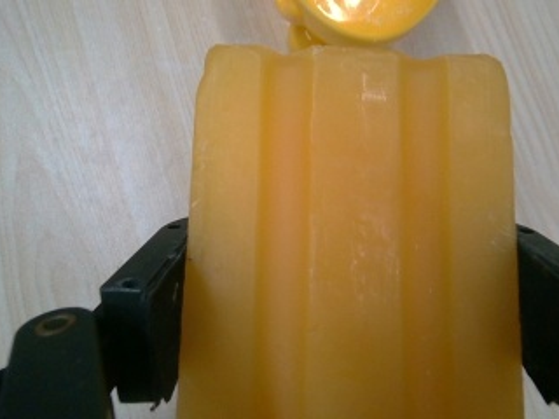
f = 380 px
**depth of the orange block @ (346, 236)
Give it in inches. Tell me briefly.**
From where the picture was taken, the orange block @ (346, 236) is about 2.9 inches away.

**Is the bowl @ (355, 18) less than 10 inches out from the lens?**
Yep.

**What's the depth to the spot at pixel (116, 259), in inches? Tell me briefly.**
The distance between the lens and the spot at pixel (116, 259) is 6.8 inches.

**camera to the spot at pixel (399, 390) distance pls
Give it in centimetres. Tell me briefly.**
From where the picture was taken, the spot at pixel (399, 390) is about 7.1 centimetres away.

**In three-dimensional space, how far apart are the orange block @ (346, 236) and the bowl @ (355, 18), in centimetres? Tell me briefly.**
Going straight from the orange block @ (346, 236) to the bowl @ (355, 18) covers 9.1 centimetres.

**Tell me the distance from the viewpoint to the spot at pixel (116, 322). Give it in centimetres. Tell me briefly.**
From where the picture was taken, the spot at pixel (116, 322) is about 6.6 centimetres away.

